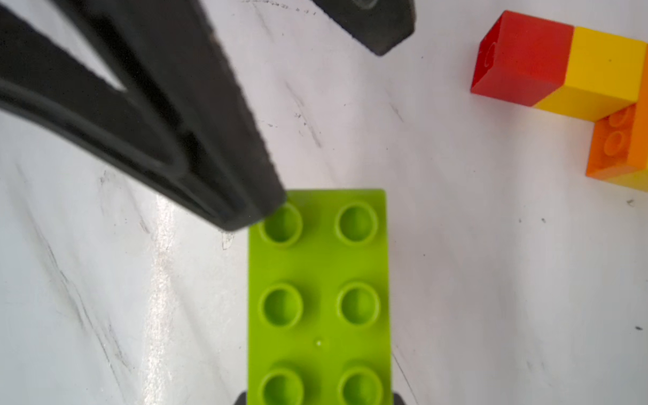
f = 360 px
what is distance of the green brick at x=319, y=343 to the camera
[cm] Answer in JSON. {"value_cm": 8}
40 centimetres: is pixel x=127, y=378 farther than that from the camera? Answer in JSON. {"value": false}
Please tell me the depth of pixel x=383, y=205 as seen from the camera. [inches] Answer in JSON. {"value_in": 3}
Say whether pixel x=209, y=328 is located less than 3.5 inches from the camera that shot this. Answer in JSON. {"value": false}
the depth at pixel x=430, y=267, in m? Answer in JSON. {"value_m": 0.22}
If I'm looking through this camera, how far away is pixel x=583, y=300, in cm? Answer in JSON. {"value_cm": 21}
